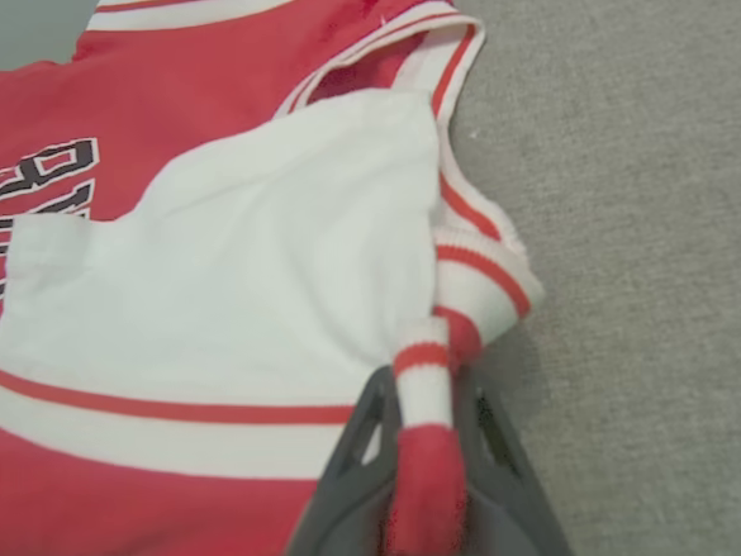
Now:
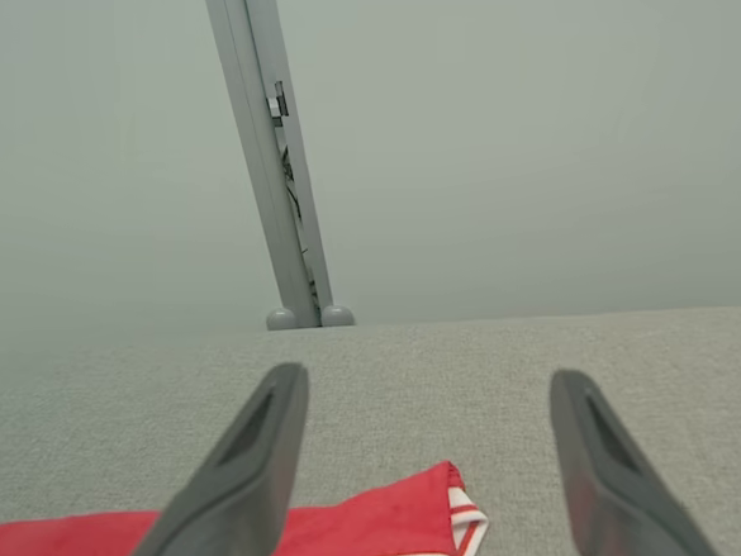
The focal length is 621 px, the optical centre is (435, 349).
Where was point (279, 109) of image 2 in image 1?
out of view
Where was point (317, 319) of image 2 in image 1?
out of view
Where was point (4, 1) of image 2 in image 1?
out of view
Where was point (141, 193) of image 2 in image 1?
out of view
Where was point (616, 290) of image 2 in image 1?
out of view
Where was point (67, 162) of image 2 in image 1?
out of view
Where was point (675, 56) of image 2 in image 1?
out of view
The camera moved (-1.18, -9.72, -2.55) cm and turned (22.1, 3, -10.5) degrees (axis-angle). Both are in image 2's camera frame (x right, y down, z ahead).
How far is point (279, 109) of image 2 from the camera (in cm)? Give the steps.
In image 1: out of view, so can't triangulate
Estimated depth ~ 64.0 cm
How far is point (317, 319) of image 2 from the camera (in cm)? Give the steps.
In image 1: out of view, so can't triangulate
Estimated depth ~ 77.3 cm
